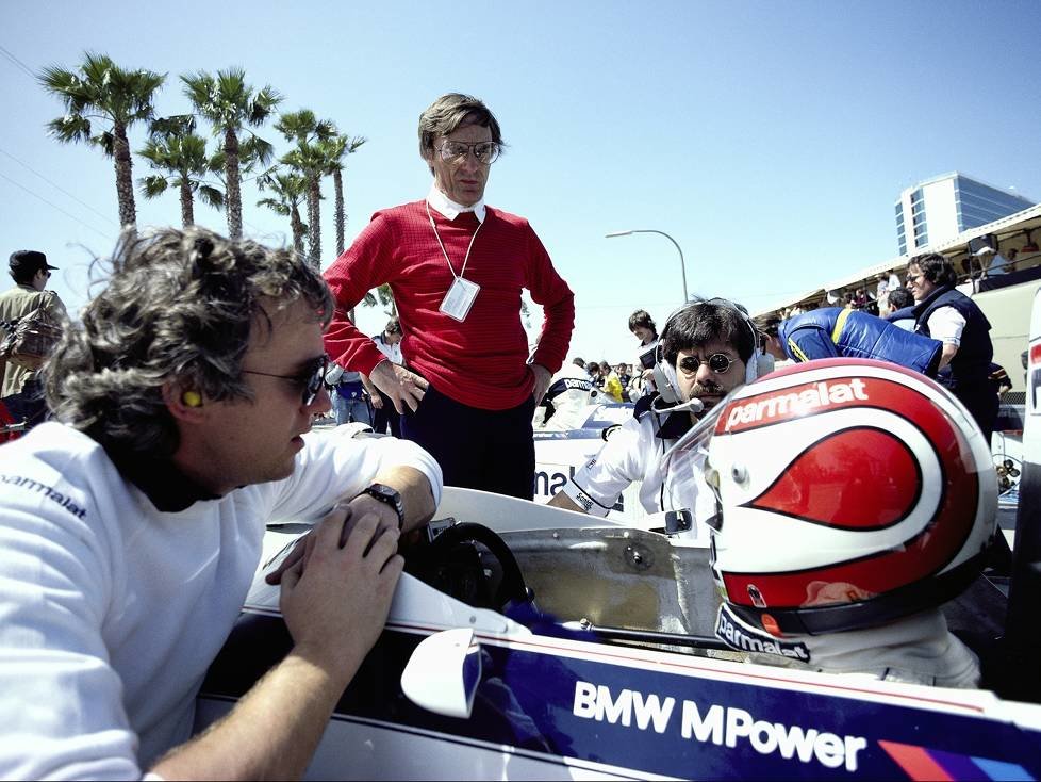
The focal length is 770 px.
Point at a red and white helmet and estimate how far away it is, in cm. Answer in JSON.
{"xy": [846, 498], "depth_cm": 86.6}
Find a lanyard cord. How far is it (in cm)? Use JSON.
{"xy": [446, 251], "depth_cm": 161.7}
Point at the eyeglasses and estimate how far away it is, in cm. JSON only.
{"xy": [303, 379], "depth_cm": 90.3}
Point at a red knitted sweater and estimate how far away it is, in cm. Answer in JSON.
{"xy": [425, 284], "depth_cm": 161.9}
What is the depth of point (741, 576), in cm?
92.7
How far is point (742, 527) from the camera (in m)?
0.927
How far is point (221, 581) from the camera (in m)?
0.907
